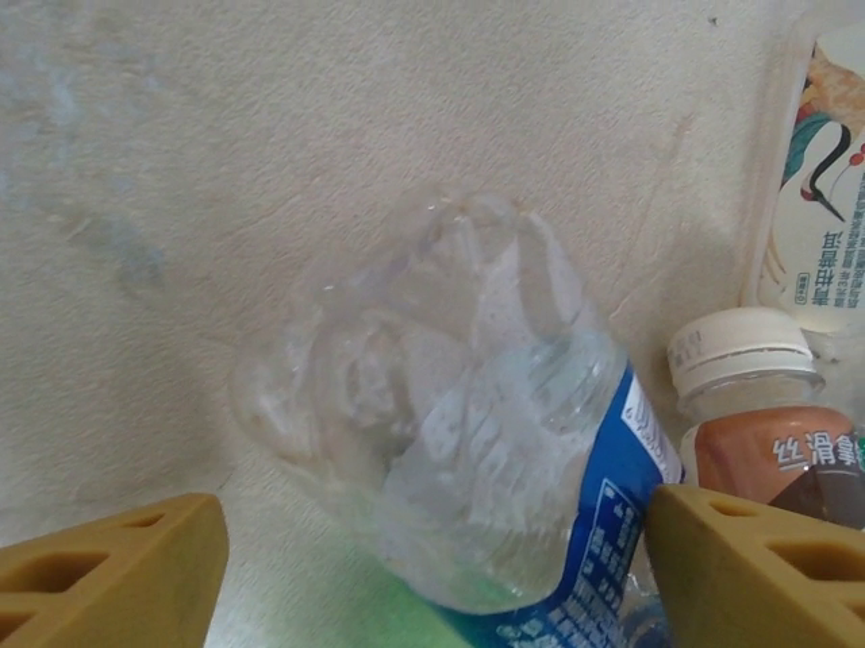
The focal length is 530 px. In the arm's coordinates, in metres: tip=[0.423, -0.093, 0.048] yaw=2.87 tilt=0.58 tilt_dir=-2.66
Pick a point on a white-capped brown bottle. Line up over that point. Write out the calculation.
White-capped brown bottle: pixel (757, 420)
Going straight down, the gripper lands at: (431, 512)
Error right in the picture ≈ 0.078 m
Error up in the picture ≈ 0.010 m
Picture right, in the arm's axes = (cos(yaw), sin(yaw)) = (cos(2.87), sin(2.87)) = (-0.963, 0.268)
Picture up, in the arm's axes = (-sin(yaw), cos(yaw)) = (-0.268, -0.963)
Move = error right × picture right + error up × picture up = 0.078 × (-0.963, 0.268) + 0.010 × (-0.268, -0.963) = (-0.078, 0.011) m
Target = tip + move = (0.423, -0.093) + (-0.078, 0.011) = (0.345, -0.082) m
Distance to move = √((-0.078)² + 0.011²) = 0.079 m
Already lined up (within 0.02 m)? 0.079 ≥ 0.02, so no
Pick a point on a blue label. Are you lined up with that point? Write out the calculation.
Blue label: pixel (599, 551)
Going straight down, the gripper lands at: (431, 512)
Error right in the picture ≈ 0.016 m
Error up in the picture ≈ 0.000 m
Picture right, in the arm's axes = (cos(yaw), sin(yaw)) = (cos(2.87), sin(2.87)) = (-0.963, 0.268)
Picture up, in the arm's axes = (-sin(yaw), cos(yaw)) = (-0.268, -0.963)
Move = error right × picture right + error up × picture up = 0.016 × (-0.963, 0.268) + 0.000 × (-0.268, -0.963) = (-0.015, 0.004) m
Target = tip + move = (0.423, -0.093) + (-0.015, 0.004) = (0.408, -0.089) m
Distance to move = √((-0.015)² + 0.004²) = 0.016 m
Lined up (within 0.02 m)? 0.016 < 0.02, so yes
